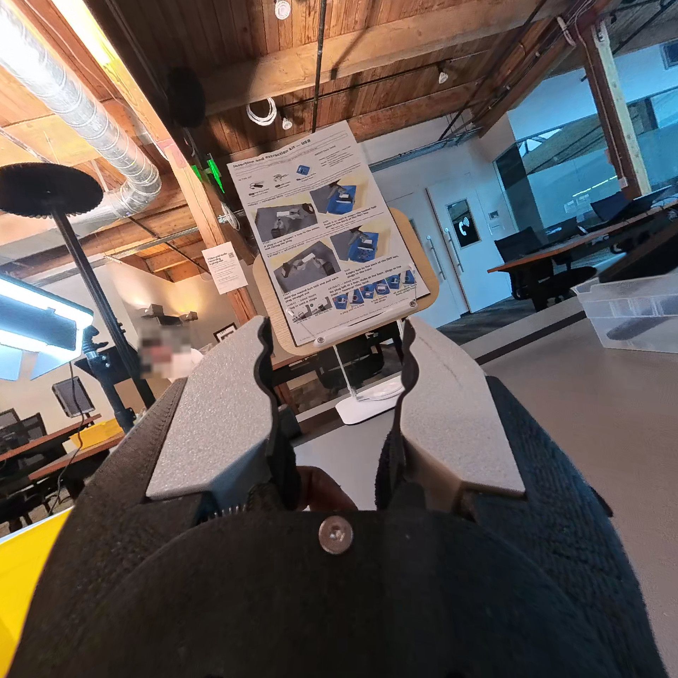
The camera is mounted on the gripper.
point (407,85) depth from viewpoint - 3.89 meters
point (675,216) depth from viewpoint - 2.22 meters
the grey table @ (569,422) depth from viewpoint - 0.30 meters
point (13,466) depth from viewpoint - 1.69 meters
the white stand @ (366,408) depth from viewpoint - 0.55 meters
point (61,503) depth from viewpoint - 2.30 meters
